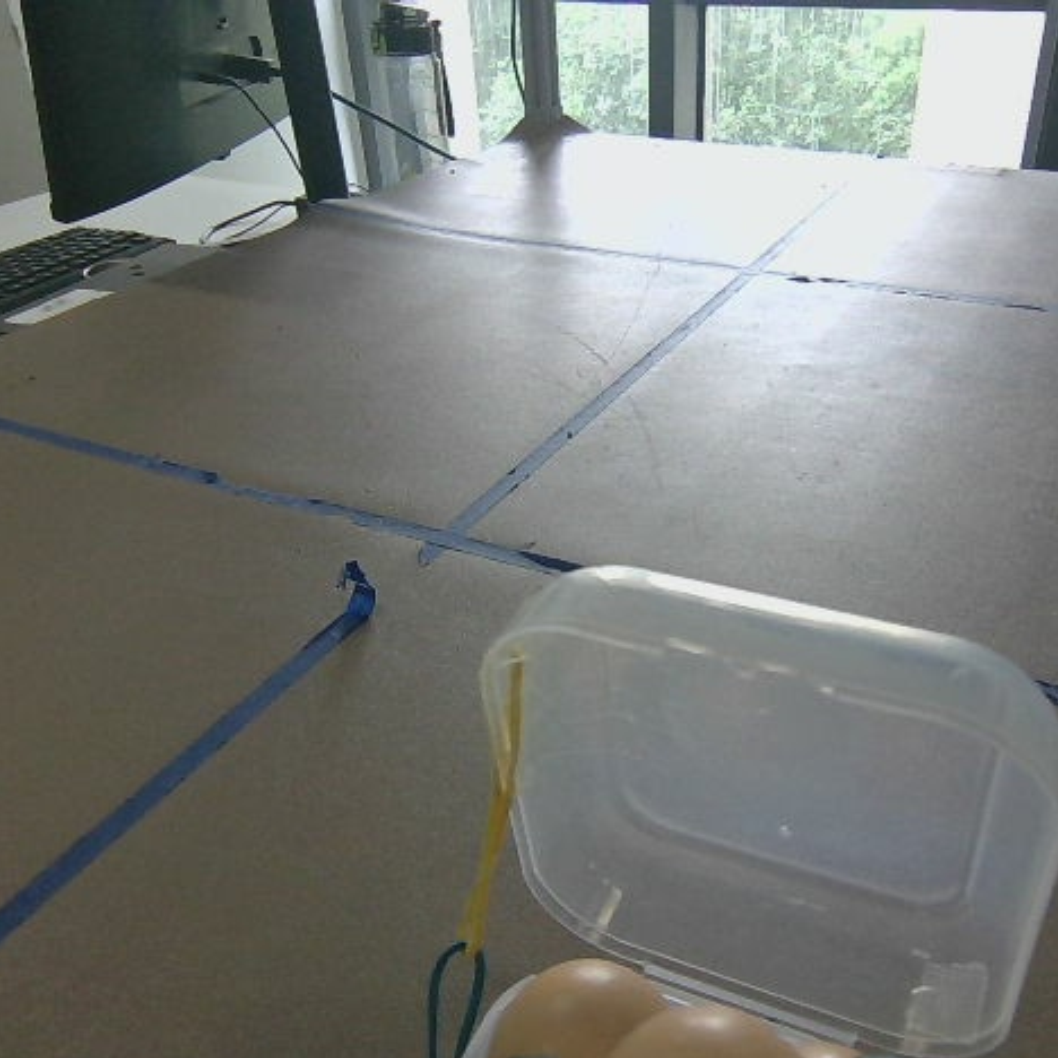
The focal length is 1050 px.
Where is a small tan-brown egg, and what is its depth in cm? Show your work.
Position in the image: (690, 1045)
Edges: (618, 1045), (792, 1045)
Size in the image = 792 − 618 = 174 px
Physical size ≈ 2.8 cm
Depth = focal length × physical size ÷ size in the image = 1050 × 2.8 ÷ 174 = 16.9 cm
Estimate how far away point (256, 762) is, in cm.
34.7
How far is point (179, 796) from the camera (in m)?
0.335
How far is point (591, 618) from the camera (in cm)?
18.3
